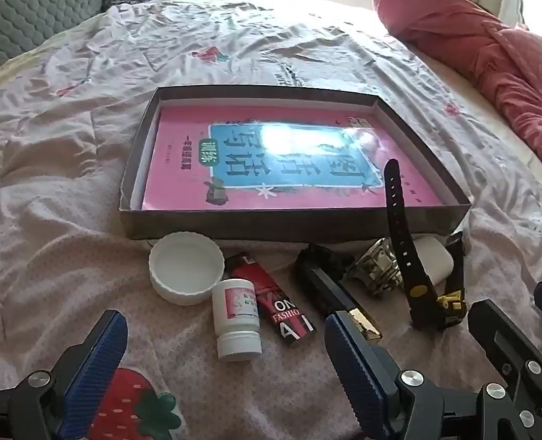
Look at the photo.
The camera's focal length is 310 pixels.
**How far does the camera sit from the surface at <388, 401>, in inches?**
approx. 2.7in

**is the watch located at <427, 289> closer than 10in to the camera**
yes

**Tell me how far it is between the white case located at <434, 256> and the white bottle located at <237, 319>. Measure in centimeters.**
approx. 17.5cm

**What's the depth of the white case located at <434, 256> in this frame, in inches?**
approx. 9.5in

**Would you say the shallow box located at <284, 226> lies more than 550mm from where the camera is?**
no

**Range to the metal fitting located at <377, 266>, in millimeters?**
approx. 215mm

